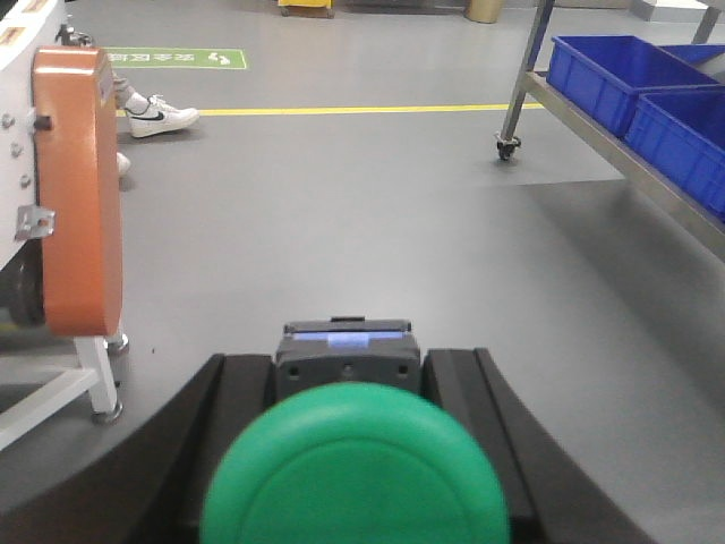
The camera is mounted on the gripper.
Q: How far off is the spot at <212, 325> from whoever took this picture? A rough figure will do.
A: 5 feet
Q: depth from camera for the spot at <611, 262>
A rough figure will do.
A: 6 feet
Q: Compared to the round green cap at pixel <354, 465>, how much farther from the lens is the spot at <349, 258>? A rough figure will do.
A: 6 feet
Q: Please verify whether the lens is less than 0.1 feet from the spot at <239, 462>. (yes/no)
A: no
